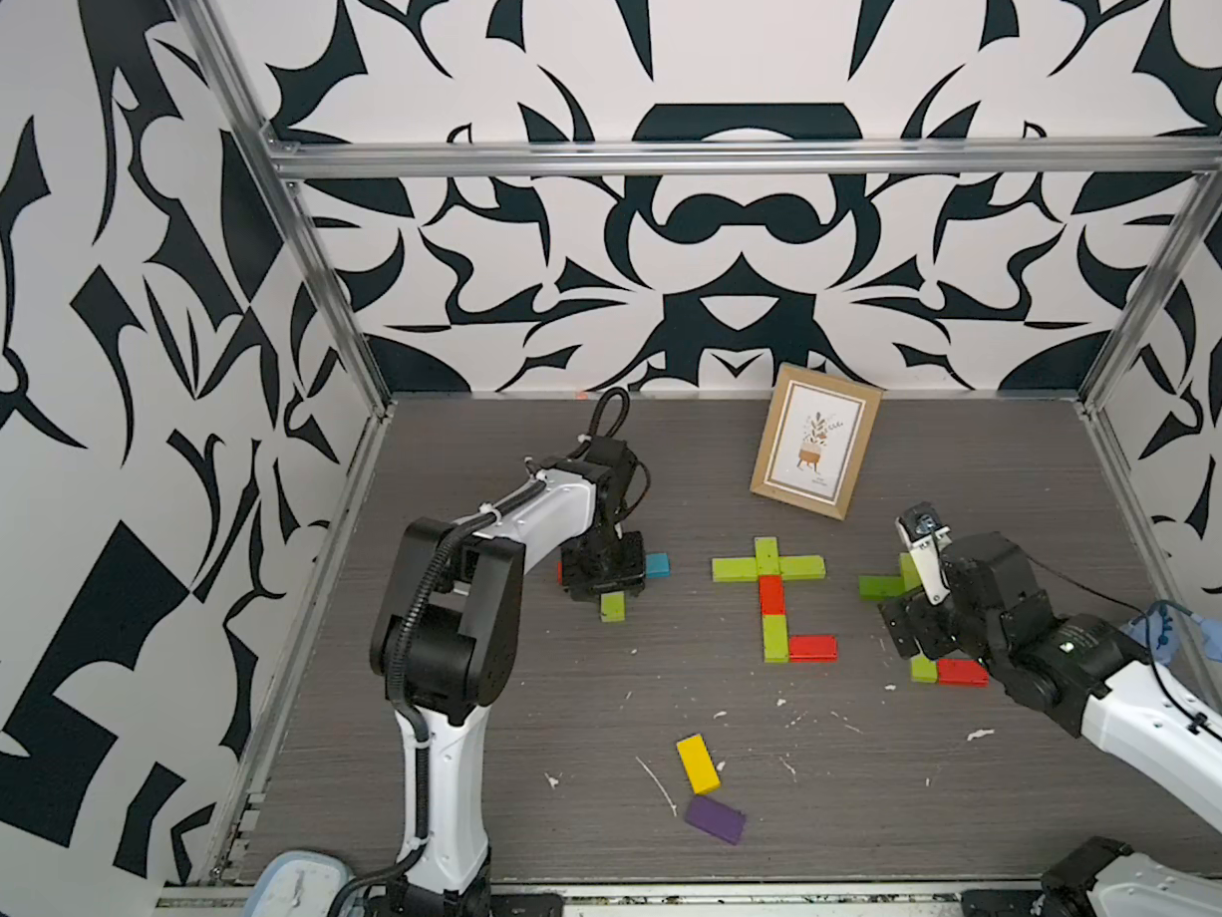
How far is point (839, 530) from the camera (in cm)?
106.6
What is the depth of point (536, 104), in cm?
90.9
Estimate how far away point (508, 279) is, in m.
1.107
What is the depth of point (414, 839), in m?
0.623
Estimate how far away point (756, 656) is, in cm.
94.5
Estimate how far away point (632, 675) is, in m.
0.938
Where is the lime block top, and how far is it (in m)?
(733, 569), 1.011 m
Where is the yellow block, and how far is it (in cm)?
(697, 760), 85.9 cm
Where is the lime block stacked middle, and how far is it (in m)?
(766, 552), 1.027 m
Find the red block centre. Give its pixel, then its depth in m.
(771, 591), 1.012 m
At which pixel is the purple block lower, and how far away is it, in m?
(711, 814), 0.836 m
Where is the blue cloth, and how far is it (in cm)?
(1155, 629), 86.3 cm
